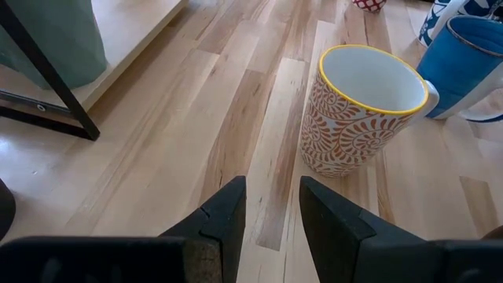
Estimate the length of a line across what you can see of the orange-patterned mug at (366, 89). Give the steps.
True size ≈ 11.2 cm
Endpoints: (301, 141), (403, 61)
Apparent size = √((403 - 301)² + (141 - 61)²) = 130 px
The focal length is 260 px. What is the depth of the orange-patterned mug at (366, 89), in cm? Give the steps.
Distance from the camera = focal length × true size / apparent size = 260 × 11.2 / 130 = 22.4 cm
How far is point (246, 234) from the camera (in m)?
0.22
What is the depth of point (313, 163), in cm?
25.4
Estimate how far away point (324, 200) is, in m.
0.08
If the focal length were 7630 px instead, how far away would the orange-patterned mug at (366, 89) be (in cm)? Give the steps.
Distance from the camera = focal length × true size / apparent size = 7630 × 11.2 / 130 = 657.4 cm
